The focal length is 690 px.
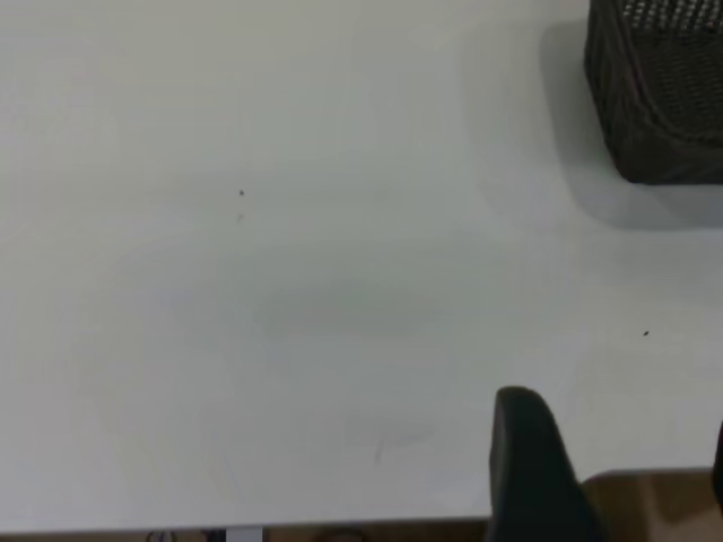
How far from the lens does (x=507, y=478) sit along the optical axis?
9.6cm

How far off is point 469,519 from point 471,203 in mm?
432

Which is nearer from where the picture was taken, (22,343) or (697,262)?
(22,343)

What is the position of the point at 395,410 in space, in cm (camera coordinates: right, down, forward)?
(1.7, 8.3, 43.5)

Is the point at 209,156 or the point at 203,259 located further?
the point at 209,156

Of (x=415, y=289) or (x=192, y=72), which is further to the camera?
(x=192, y=72)

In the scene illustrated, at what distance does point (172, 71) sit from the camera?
0.550 m

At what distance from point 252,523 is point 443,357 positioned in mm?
155

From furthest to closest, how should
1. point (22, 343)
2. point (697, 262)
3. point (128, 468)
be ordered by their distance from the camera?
point (697, 262) > point (22, 343) > point (128, 468)

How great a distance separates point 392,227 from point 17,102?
303 millimetres

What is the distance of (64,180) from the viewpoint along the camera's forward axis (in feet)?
1.650

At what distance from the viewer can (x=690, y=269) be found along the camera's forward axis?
19.14 inches

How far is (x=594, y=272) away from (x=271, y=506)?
0.870 ft

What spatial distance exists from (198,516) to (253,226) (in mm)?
197

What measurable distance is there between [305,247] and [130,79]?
20.4 cm

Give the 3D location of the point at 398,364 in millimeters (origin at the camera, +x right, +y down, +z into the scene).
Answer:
(19, 55, 448)

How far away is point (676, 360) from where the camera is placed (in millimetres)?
455

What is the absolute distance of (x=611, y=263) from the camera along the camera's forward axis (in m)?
0.486

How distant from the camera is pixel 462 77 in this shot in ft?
1.828

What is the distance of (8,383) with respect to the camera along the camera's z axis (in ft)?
1.431

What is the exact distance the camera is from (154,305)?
18.18 inches

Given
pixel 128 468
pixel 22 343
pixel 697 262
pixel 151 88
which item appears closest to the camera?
pixel 128 468

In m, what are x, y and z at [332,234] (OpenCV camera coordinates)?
(-0.026, -0.032, 0.490)
